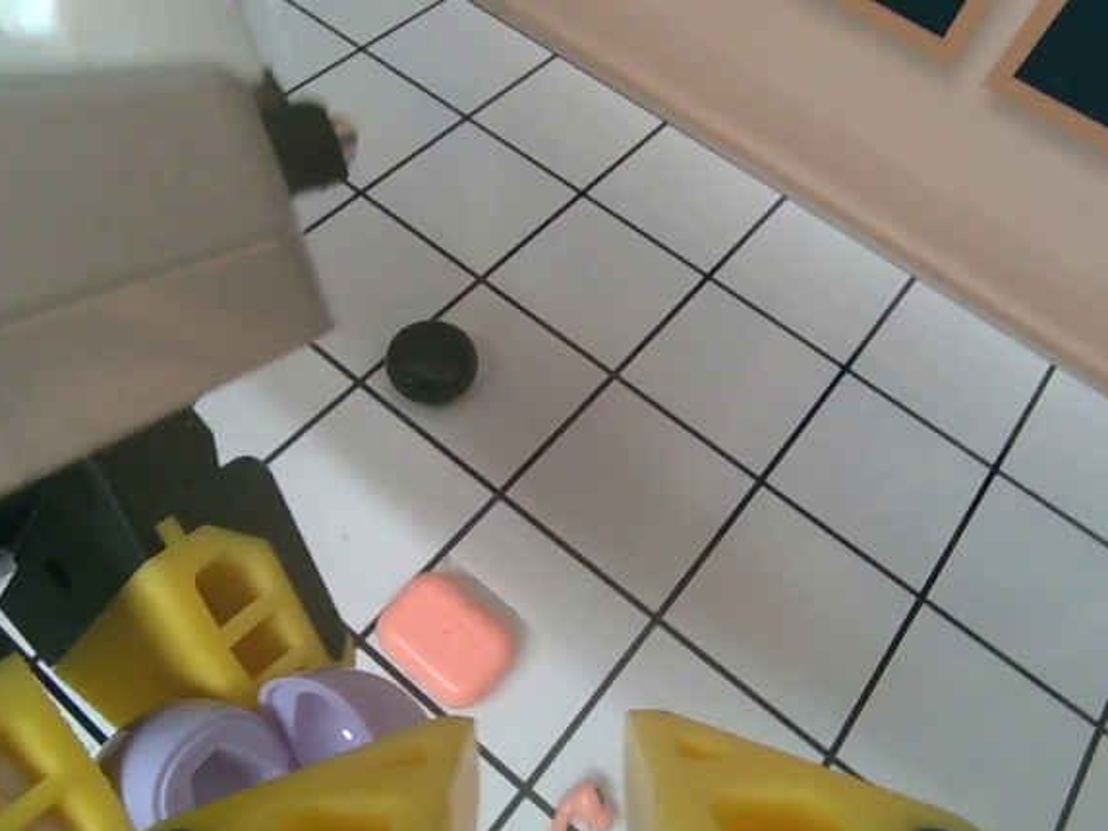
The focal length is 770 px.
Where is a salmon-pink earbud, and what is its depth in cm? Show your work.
Position in the image: (584, 802)
Opposite edges: (552, 829), (605, 802)
Size in the image = sqrt((605 - 552)**2 + (829 - 802)**2) = 59 px
Actual size ~ 2.5 cm
Distance from the camera = focal length * actual size / size in the image = 770 * 2.5 / 59 = 32.6 cm
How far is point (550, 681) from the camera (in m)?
0.352
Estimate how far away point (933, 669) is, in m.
0.373
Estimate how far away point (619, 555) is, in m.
0.383
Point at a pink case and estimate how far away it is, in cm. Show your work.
Position in the image: (443, 638)
Opposite edges: (397, 598), (494, 684)
Size in the image = sqrt((494 - 397)**2 + (684 - 598)**2) = 130 px
Actual size ~ 5.7 cm
Distance from the camera = focal length * actual size / size in the image = 770 * 5.7 / 130 = 33.8 cm
